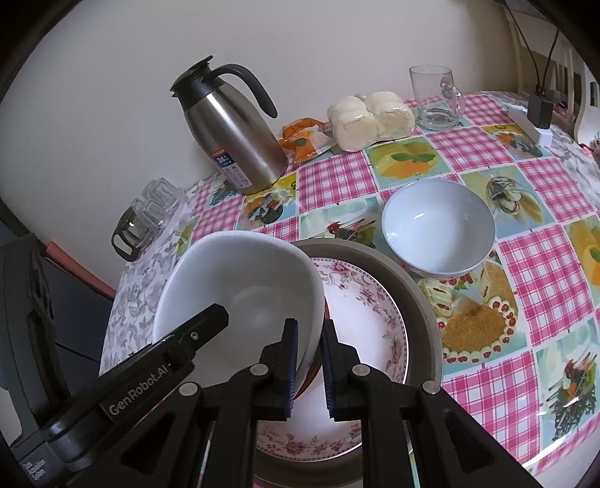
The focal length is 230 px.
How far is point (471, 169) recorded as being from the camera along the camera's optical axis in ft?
0.82

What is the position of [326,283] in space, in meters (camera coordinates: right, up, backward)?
(0.022, -0.019, -0.221)

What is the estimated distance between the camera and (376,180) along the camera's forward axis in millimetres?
315

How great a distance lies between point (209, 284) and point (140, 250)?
0.57 m

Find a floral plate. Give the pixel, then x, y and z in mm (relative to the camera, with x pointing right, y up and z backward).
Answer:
(371,312), at (58, -40, -189)

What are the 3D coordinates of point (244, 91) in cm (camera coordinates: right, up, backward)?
(-13.8, 40.3, -41.3)

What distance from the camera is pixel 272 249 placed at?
139 mm

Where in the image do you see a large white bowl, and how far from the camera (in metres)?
(240, 285), 0.171 metres

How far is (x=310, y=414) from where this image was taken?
0.17 m

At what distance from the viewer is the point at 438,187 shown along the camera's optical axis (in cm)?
21.0

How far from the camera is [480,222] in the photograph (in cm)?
17.8

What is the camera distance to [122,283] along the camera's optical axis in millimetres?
551

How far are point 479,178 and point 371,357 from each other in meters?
0.29

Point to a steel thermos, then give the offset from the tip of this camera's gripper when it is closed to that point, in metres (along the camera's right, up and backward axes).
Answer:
[229, 128], offset (-0.127, 0.266, -0.195)

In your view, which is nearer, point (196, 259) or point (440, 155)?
point (196, 259)

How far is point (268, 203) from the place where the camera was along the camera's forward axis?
39.4 cm

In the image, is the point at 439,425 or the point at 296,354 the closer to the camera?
the point at 439,425

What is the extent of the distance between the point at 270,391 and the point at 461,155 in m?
0.39

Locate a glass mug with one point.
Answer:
(437, 98)

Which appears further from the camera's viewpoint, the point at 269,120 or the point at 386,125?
the point at 269,120

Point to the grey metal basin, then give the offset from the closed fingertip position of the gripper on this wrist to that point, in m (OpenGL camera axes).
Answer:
(424, 300), offset (0.088, 0.010, -0.024)

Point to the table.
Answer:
[525, 270]

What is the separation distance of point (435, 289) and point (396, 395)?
6.97 inches
